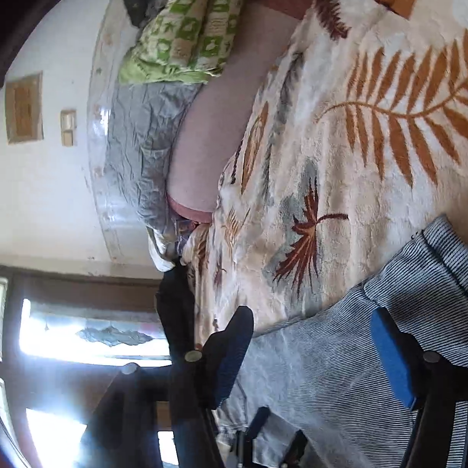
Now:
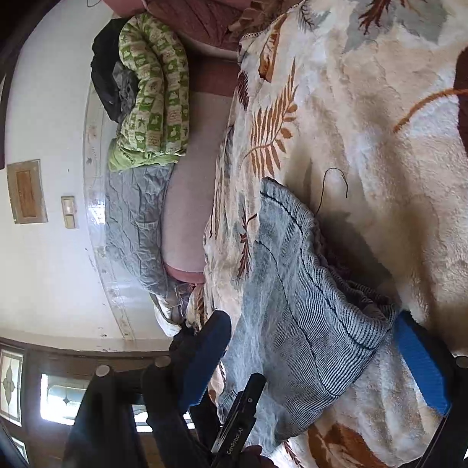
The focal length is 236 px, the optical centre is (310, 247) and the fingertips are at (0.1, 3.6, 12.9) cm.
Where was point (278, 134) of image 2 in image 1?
[435, 113]
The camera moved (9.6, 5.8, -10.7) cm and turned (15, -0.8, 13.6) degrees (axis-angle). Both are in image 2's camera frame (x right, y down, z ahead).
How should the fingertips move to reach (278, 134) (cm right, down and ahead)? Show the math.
In image 1: (435, 113)
Lens distortion: too large to triangulate
Estimated depth ≈ 23.7 cm
Right of the camera ≈ -3.5 cm
Down from the camera ≈ -12.5 cm
From the fingertips = (right, down, depth) − fingertips = (-3.5, -12.5, 23.7) − (0.1, 3.6, 12.9) = (-3.6, -16.1, 10.8) cm
Between the fingers? no
